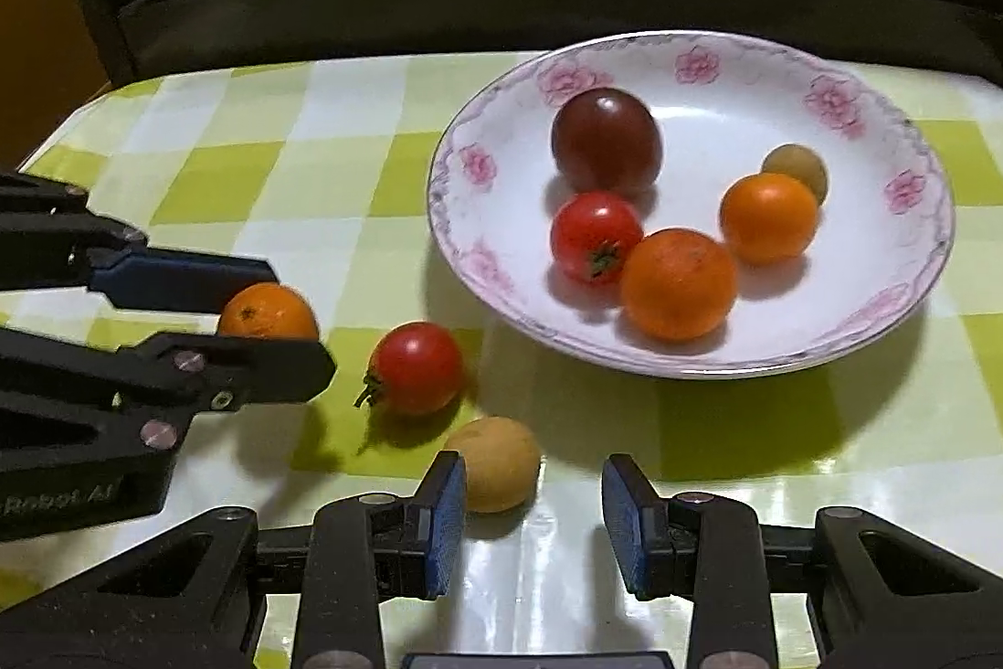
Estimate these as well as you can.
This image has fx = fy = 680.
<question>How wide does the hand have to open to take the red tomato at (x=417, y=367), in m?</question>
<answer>I'd say 0.030 meters.</answer>
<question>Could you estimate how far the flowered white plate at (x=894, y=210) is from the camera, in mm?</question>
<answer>Maybe 217 millimeters.</answer>
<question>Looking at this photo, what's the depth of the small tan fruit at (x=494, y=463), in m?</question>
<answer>0.168 meters, roughly.</answer>
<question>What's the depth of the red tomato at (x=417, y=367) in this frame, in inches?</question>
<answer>About 7.6 inches.</answer>
